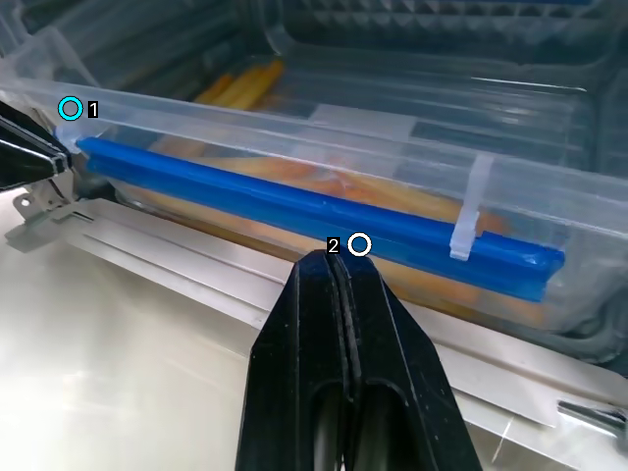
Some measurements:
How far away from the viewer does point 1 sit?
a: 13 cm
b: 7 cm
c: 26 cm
a

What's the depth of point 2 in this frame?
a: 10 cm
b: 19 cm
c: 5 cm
a

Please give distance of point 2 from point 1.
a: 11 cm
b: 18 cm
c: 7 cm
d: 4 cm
a

